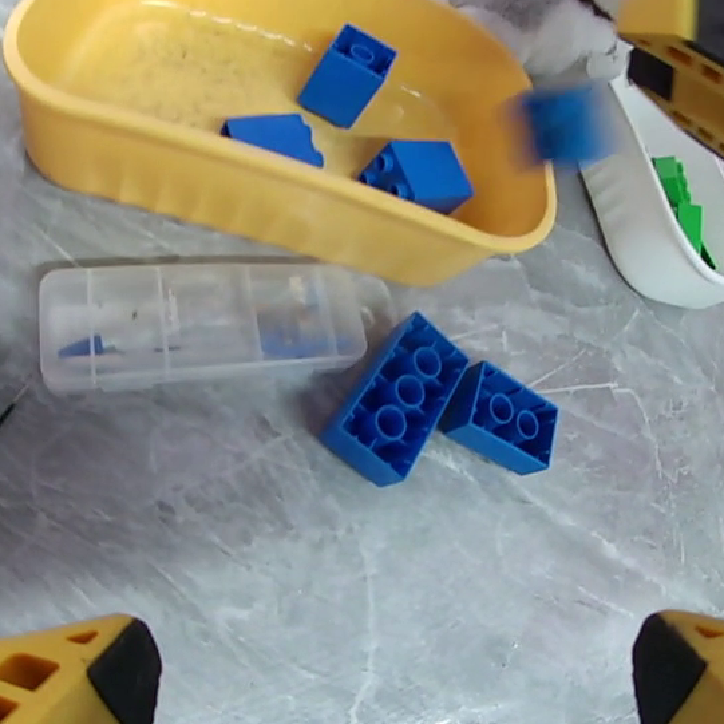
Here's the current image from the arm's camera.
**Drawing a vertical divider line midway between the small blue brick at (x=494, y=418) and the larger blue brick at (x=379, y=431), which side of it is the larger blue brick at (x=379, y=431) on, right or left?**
Left

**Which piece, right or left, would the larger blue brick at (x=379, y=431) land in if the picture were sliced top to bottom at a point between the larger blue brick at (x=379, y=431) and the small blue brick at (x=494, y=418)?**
Left

